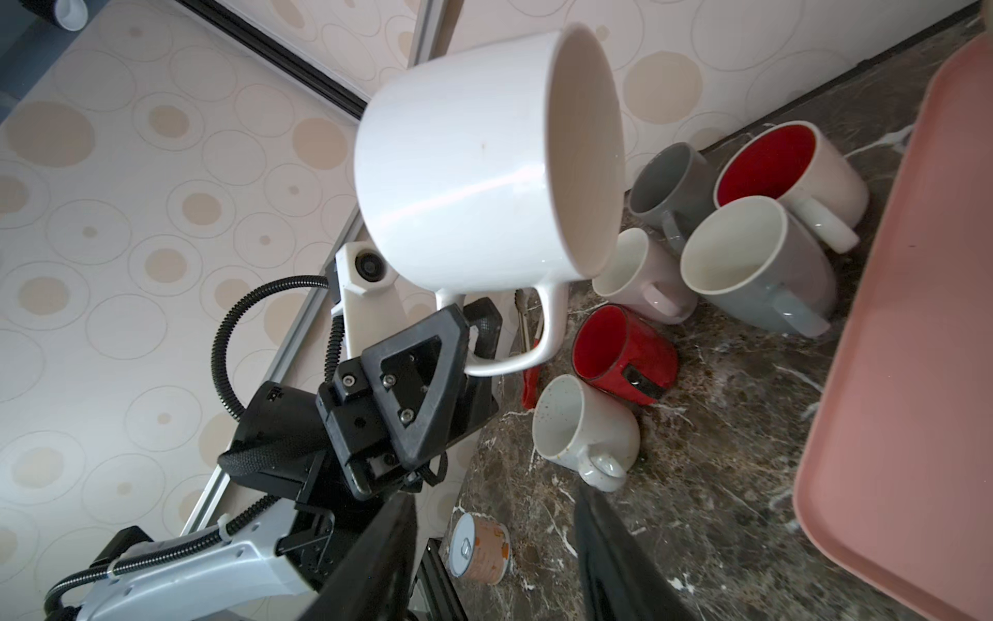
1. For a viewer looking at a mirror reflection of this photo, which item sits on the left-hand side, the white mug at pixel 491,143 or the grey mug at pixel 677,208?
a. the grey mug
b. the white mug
a. the grey mug
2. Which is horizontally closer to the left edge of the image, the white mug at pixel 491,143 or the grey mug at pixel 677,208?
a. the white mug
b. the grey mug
a. the white mug
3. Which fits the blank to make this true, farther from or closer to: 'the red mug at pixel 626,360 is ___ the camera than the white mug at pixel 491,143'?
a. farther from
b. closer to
a. farther from
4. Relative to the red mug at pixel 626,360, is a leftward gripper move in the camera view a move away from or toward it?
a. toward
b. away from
b. away from
